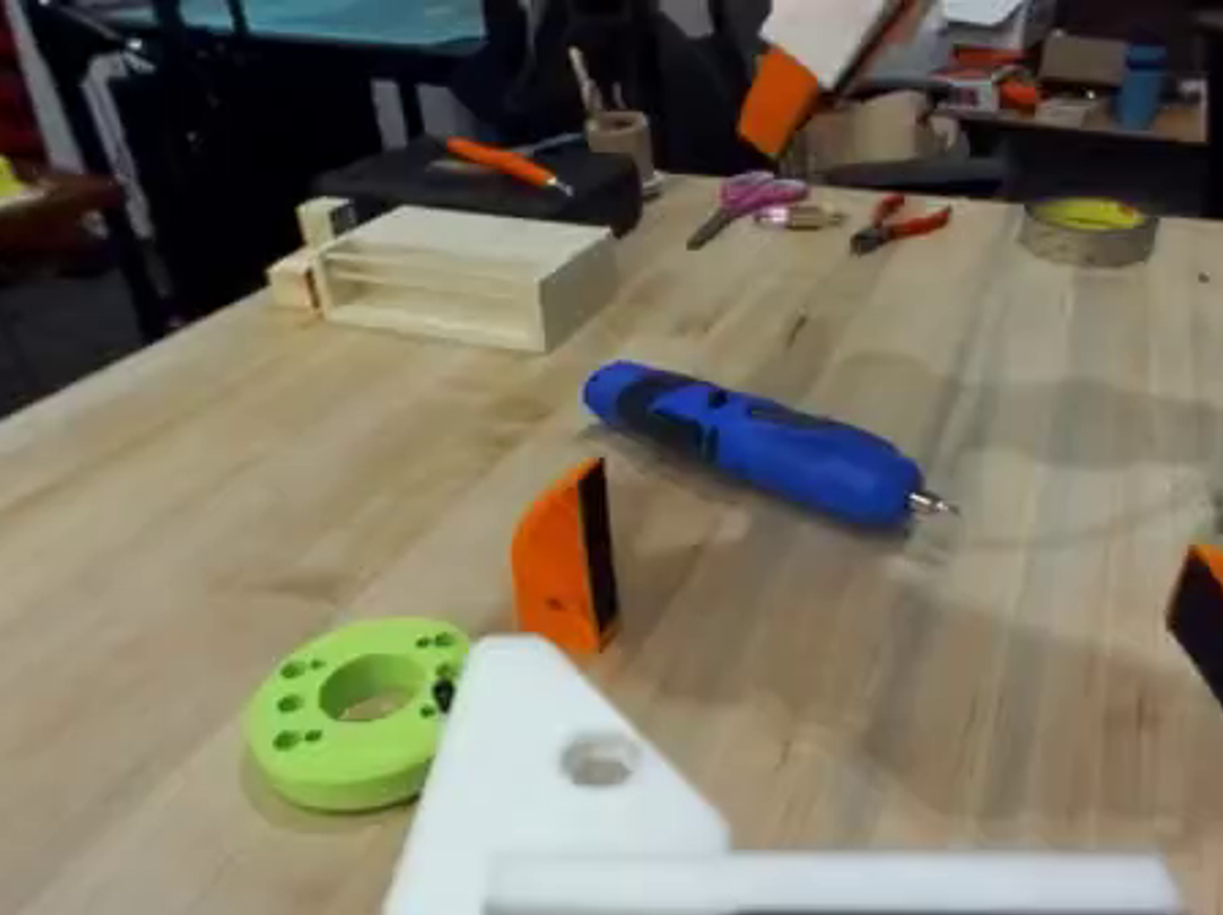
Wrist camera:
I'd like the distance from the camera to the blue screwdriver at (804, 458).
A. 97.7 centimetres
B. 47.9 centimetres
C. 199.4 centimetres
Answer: B
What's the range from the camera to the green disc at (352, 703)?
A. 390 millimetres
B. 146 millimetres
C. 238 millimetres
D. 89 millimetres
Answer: A
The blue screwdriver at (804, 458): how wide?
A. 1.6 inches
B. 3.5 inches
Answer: A
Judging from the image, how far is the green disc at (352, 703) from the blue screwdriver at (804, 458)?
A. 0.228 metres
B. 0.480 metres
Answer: A
